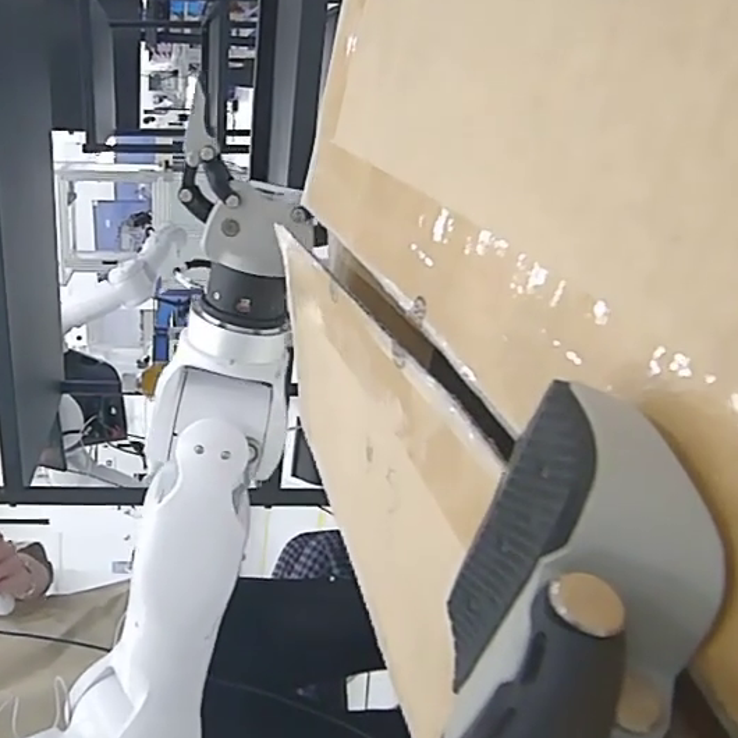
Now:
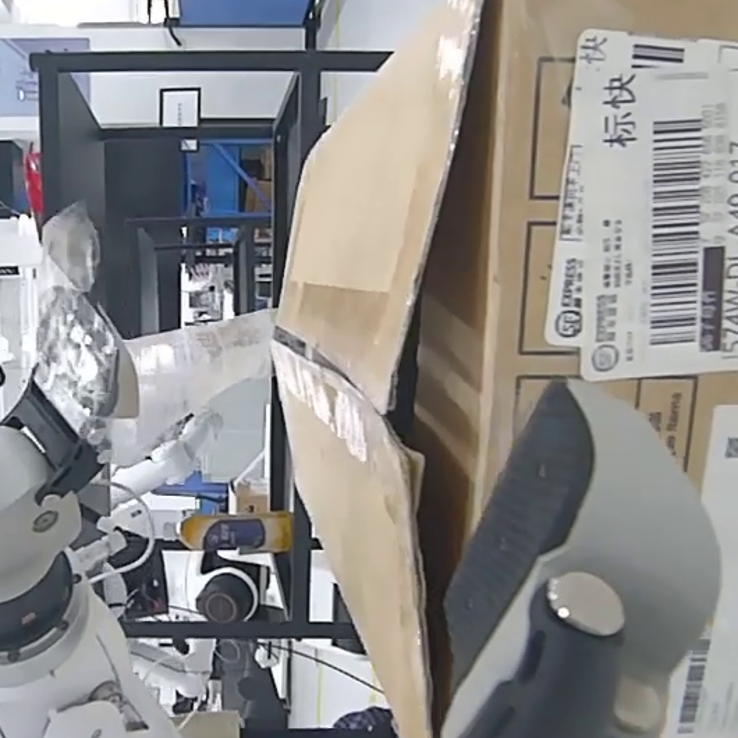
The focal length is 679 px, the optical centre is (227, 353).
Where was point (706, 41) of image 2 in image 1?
out of view
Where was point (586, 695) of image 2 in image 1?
on the gripper
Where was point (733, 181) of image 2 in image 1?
out of view
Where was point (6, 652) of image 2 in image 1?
out of view
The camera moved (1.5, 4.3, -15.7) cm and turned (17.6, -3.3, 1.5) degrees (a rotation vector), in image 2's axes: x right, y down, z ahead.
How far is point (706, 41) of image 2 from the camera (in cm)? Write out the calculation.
In image 1: out of view, so can't triangulate
Estimated depth: about 15.7 cm
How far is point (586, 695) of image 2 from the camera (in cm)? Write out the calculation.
In image 1: it moves with the camera, so can't triangulate
Estimated depth: about 7.0 cm
